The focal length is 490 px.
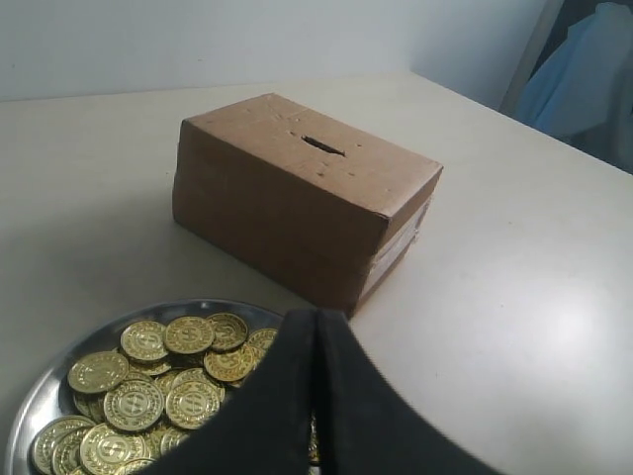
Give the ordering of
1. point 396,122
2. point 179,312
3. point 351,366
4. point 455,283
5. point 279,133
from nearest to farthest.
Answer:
point 351,366 → point 179,312 → point 279,133 → point 455,283 → point 396,122

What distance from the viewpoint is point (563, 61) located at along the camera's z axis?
5.487ft

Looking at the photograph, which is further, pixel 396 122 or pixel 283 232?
pixel 396 122

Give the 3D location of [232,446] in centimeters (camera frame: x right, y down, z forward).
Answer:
(-1.1, 3.0, 6.4)

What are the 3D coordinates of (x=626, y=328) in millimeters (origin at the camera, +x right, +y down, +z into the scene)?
(300, 109, 474)

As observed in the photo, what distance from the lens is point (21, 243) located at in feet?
1.316

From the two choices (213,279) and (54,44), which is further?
(54,44)

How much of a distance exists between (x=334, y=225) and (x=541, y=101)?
1640mm

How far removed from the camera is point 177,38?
70.5cm

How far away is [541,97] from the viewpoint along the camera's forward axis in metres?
1.736

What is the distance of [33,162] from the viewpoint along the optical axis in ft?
1.649

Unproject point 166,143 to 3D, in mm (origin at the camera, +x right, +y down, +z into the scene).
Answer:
(-181, -87, 595)

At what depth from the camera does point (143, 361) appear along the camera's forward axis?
317 millimetres

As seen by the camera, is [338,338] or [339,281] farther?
[339,281]

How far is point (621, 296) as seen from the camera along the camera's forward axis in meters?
0.518

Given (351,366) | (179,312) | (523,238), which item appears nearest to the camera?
(351,366)

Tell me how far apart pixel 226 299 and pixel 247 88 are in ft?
1.652

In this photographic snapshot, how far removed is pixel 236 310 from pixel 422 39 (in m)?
0.909

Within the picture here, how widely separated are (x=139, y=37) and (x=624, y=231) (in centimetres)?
69.8

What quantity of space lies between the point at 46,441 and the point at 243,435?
0.254 meters

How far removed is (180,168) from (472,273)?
30.4cm

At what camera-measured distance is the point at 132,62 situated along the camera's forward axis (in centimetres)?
68.1

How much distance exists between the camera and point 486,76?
138.0cm
